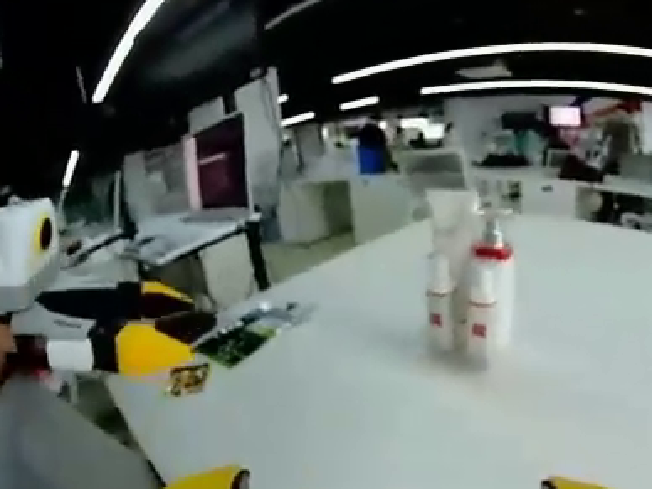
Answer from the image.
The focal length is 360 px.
Next, the distance between the point at x=214, y=73 and the point at x=604, y=202.
1) 3023 mm
2) 4873 mm
3) 1875 mm

1)

Does the point at x=414, y=425 lie farther from the camera than the point at x=214, y=73?
1) No
2) Yes

1)

Quick one: the point at x=599, y=375 nearer the lens than the point at x=575, y=330?
1) Yes
2) No

1)

Distance of the point at x=604, y=202 from the lens?
1) 1590 mm
2) 3418 mm
3) 1085 mm
4) 2331 mm

4)

